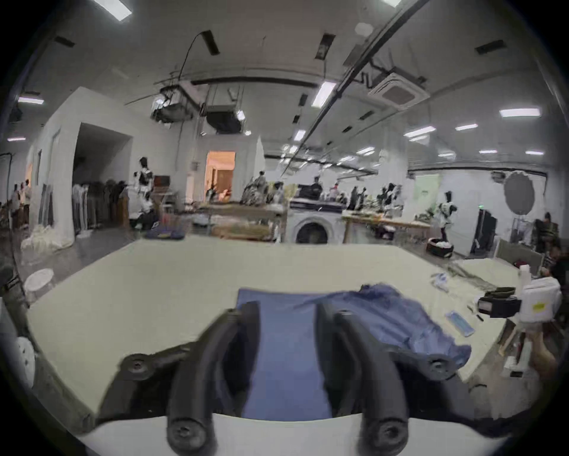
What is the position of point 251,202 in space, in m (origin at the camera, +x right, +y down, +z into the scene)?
(-0.366, -0.289, 1.804)

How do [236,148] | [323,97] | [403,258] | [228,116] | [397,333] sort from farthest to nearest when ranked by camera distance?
[236,148] > [228,116] > [323,97] > [403,258] > [397,333]

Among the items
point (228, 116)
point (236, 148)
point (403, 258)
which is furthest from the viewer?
point (236, 148)

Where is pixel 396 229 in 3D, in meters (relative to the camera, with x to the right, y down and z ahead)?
(3.240, 0.039, 4.238)

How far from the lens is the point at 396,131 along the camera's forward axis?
542.5 centimetres

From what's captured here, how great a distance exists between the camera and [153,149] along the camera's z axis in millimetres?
3909

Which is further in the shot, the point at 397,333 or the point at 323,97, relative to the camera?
the point at 323,97

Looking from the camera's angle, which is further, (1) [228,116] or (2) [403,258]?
(1) [228,116]

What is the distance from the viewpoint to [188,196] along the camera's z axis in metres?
5.49

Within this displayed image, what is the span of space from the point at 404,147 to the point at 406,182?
1535 millimetres

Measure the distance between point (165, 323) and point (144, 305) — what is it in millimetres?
114

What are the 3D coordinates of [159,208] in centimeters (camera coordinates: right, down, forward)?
(-311.7, -50.7, 345.9)

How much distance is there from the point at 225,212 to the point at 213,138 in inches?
224.12

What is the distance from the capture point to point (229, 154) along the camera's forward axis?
19.538ft

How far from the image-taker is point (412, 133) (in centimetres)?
381.9

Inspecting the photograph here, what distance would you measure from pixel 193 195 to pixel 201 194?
33.4 centimetres

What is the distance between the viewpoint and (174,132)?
4731 mm

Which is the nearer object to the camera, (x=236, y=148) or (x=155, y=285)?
(x=155, y=285)

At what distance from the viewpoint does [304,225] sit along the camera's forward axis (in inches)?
68.14

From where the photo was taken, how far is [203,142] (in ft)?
18.49

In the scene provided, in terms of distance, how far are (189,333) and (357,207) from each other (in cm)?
731.2

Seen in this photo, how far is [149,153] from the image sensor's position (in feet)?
12.32

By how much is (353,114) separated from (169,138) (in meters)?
8.17
